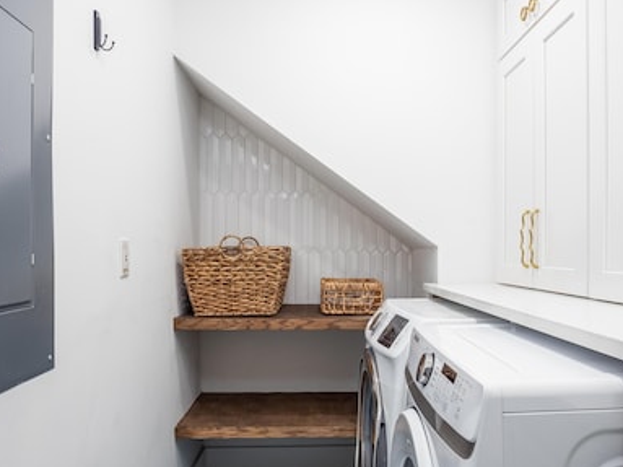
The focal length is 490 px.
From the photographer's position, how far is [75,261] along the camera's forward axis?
1133mm

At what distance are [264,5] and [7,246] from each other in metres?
1.54

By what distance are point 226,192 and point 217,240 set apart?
0.78ft

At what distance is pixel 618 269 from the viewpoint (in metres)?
1.22

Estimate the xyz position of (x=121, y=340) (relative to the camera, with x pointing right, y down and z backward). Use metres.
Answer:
(-0.55, 0.31, -1.40)

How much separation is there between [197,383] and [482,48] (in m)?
2.00

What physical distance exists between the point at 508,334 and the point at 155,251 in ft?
3.88

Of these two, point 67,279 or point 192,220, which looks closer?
point 67,279

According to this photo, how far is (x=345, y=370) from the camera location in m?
2.41

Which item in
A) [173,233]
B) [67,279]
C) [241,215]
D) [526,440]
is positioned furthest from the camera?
[241,215]

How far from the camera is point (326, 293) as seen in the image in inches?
81.1

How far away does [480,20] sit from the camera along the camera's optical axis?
2.03 meters

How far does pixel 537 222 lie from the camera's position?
65.5 inches

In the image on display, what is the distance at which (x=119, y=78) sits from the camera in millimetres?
1416

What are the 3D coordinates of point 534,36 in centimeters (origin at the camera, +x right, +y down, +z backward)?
(76, -67, -167)

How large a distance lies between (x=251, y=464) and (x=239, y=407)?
0.37 meters

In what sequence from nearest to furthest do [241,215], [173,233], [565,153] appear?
[565,153] → [173,233] → [241,215]

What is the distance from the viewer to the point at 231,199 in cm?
241

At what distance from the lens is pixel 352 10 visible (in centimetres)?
202

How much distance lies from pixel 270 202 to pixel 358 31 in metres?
0.87

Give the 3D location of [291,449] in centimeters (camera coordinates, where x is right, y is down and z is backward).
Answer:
(-9, 105, -233)

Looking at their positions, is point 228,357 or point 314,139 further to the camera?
point 228,357

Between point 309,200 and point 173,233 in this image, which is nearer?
point 173,233
